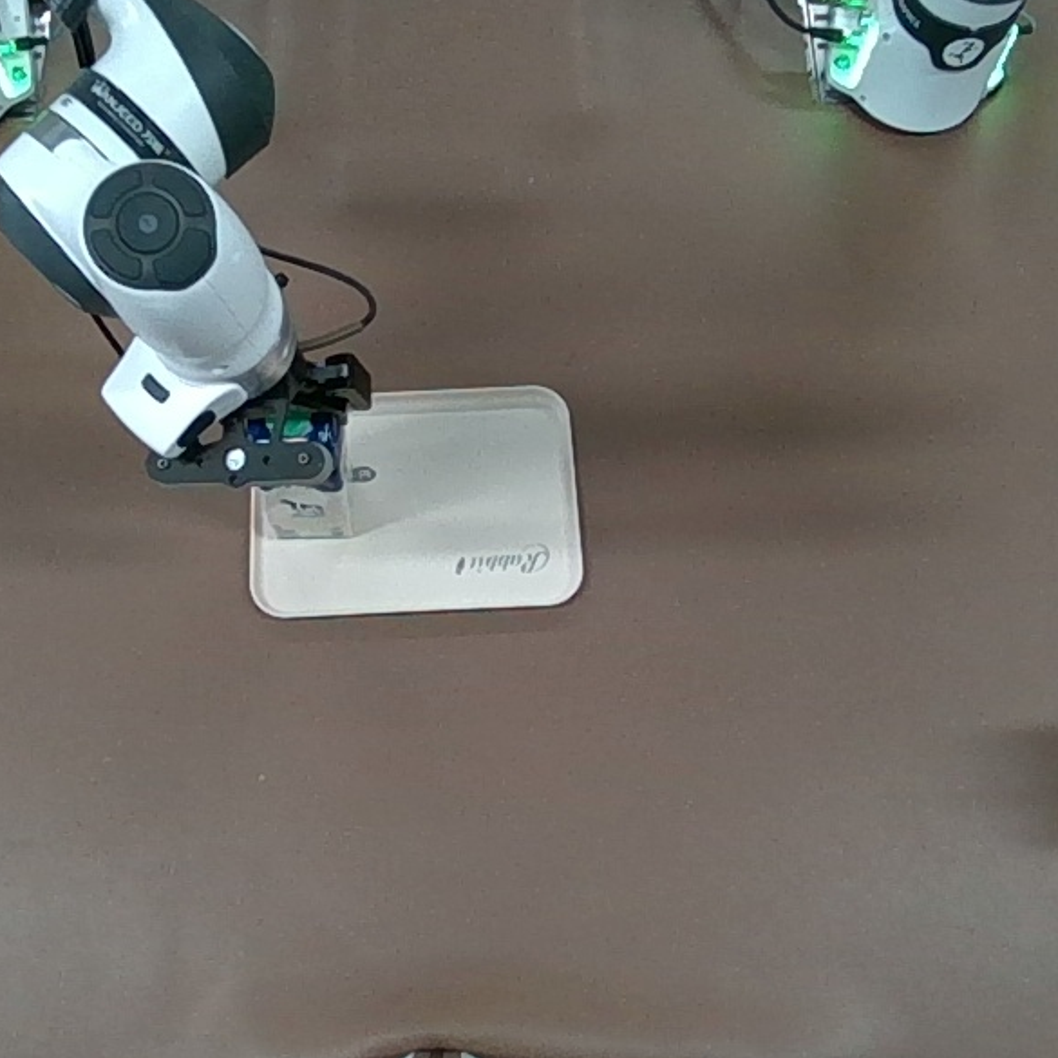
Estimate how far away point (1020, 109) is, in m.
1.263
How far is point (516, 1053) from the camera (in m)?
0.945
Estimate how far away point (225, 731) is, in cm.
106.1
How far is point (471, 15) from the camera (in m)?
1.325
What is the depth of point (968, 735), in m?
1.043
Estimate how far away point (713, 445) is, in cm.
114.4
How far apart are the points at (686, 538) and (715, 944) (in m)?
0.354
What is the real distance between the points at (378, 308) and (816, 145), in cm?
50.1
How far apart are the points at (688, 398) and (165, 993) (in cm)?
71.4
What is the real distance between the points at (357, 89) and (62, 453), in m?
0.506
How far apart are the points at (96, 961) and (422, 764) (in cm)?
31.6
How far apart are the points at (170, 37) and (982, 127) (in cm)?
95.8
